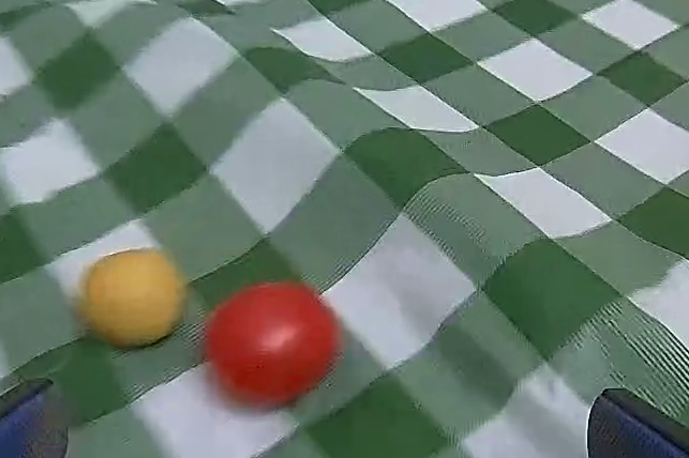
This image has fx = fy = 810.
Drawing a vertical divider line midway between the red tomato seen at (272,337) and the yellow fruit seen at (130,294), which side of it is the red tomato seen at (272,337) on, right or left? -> Right.
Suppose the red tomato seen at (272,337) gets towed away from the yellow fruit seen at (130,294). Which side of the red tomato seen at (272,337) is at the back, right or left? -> Left.
